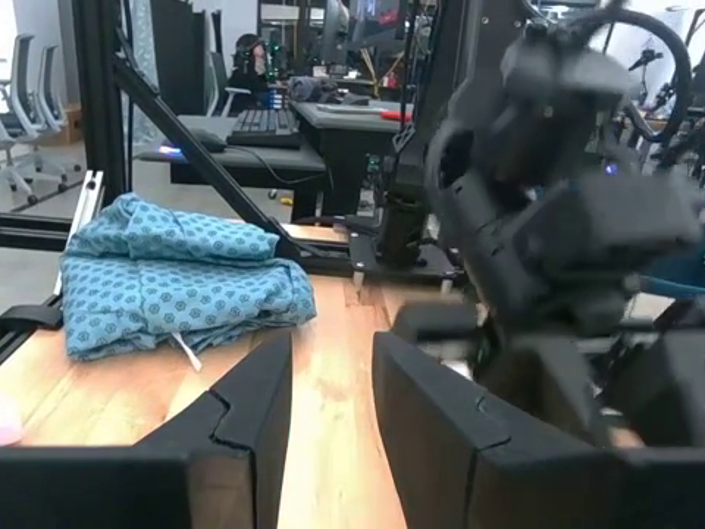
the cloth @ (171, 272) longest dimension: 228 mm
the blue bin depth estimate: 557 mm
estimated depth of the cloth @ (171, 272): 453 mm
